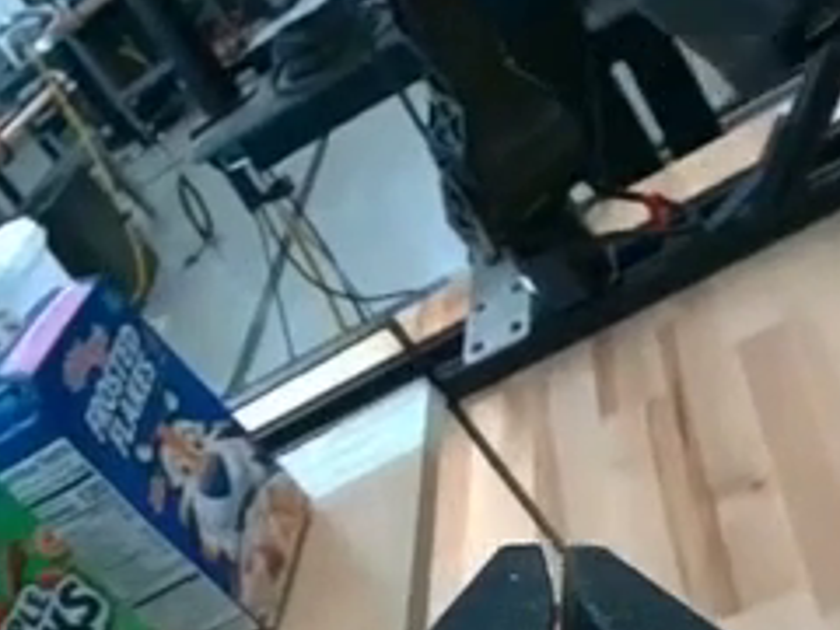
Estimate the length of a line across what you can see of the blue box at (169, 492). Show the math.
Real size ≈ 12.7 cm
Endpoints: (5, 348), (285, 595)
Apparent size = √((285 - 5)² + (595 - 348)²) = 373 px
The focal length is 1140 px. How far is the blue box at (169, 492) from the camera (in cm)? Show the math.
Distance from the camera = focal length · real size / apparent size = 1140 · 12.7 / 373 = 38.8 cm
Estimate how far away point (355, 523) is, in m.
0.418
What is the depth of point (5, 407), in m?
0.350
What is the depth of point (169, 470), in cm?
38.3
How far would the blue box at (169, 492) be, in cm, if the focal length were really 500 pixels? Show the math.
Distance from the camera = focal length · real size / apparent size = 500 · 12.7 / 373 = 17.0 cm
